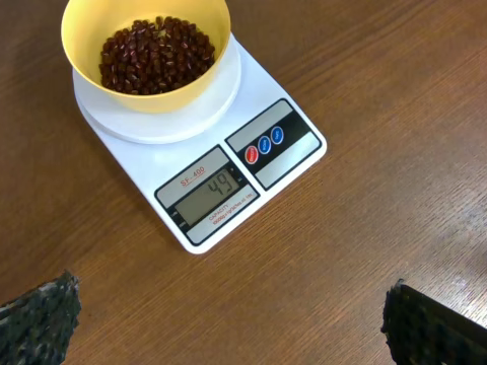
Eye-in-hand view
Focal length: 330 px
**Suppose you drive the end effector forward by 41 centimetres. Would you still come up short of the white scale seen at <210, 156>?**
No

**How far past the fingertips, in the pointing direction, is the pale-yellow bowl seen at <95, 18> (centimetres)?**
21.5 centimetres

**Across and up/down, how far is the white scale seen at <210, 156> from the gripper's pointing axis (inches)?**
0.8 inches left, 1.1 inches down

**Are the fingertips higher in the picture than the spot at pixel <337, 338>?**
Yes

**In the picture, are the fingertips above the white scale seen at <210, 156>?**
No

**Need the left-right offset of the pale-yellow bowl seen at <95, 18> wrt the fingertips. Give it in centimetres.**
11.0 centimetres left

